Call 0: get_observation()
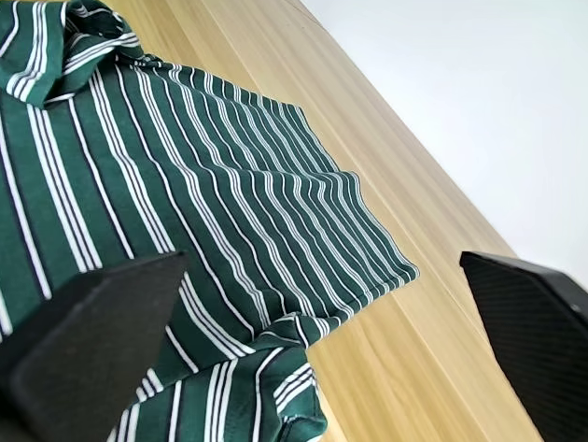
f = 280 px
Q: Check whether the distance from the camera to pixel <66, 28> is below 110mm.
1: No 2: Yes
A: 1
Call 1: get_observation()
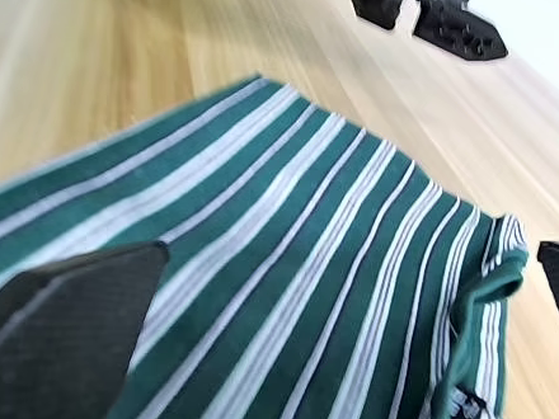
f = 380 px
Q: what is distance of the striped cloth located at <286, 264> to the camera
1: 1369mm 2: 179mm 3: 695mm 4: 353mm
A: 2
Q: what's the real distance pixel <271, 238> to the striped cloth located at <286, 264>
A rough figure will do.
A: 16mm
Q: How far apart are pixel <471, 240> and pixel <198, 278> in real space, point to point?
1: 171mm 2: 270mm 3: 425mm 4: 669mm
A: 1
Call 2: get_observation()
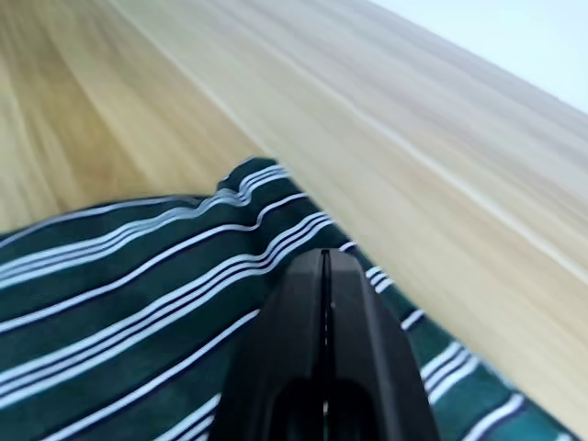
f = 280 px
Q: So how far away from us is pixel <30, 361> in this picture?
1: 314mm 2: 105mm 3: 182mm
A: 2
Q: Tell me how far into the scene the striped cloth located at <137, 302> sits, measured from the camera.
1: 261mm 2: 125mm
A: 2
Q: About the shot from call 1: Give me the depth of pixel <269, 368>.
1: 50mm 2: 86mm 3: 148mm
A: 3
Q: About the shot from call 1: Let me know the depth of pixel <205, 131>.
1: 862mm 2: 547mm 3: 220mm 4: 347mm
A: 3
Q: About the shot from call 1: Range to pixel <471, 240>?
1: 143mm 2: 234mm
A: 2
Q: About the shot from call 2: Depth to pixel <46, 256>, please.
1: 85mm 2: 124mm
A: 2
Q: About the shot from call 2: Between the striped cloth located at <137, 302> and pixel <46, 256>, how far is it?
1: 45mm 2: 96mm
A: 1
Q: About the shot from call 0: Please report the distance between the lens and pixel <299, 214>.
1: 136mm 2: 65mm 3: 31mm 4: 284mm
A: 4
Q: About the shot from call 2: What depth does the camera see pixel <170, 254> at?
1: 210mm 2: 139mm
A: 2
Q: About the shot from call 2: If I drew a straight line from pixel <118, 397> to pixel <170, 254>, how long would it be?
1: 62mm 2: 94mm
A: 1
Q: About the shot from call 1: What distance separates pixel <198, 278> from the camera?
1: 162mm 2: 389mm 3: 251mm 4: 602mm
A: 1
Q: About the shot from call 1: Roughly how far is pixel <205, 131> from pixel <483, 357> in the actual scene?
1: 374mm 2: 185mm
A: 2
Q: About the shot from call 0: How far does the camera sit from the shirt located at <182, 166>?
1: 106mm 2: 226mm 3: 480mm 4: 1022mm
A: 2
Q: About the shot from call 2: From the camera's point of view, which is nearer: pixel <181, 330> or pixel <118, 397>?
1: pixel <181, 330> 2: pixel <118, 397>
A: 2
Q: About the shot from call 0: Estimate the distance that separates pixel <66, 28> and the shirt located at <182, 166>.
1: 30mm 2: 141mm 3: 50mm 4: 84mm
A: 2
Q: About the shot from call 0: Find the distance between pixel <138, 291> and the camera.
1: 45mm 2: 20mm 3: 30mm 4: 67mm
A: 4
